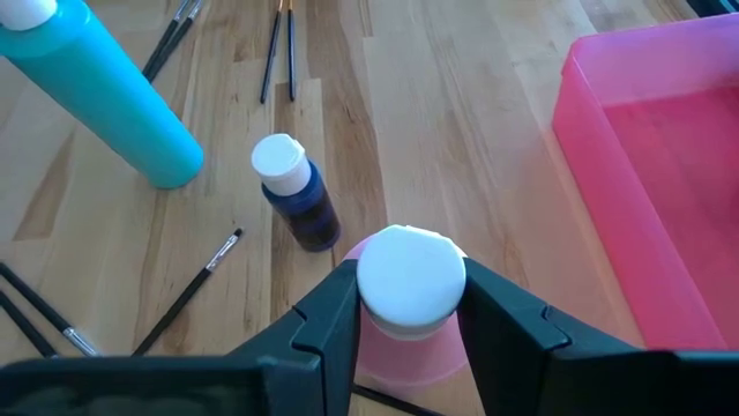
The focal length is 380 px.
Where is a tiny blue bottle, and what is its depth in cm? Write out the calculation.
Location: (293, 190)
Edges: (275, 207), (320, 177)
Apparent size = √((320 - 275)² + (207 - 177)²) = 54 px
True size ≈ 3.1 cm
Distance from the camera = focal length · true size / apparent size = 380 · 3.1 / 54 = 21.8 cm
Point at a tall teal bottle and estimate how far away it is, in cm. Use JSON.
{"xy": [58, 44], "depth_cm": 19.4}
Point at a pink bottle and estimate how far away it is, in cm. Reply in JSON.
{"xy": [411, 275], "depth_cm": 9.0}
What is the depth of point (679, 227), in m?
0.26
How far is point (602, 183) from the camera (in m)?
0.24
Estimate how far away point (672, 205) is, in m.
0.27
